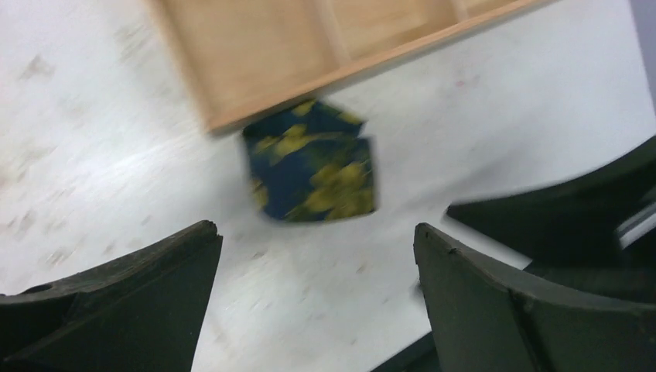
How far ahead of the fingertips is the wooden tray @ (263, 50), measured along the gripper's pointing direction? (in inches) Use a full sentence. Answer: The forward offset of the wooden tray @ (263, 50) from the gripper's fingertips along the approach axis is 7.0 inches.
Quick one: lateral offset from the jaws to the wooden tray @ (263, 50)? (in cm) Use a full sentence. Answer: The lateral move that lines the hand up with the wooden tray @ (263, 50) is 4.8 centimeters to the left.
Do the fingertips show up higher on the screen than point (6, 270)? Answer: Yes.
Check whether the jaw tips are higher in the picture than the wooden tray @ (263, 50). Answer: No.
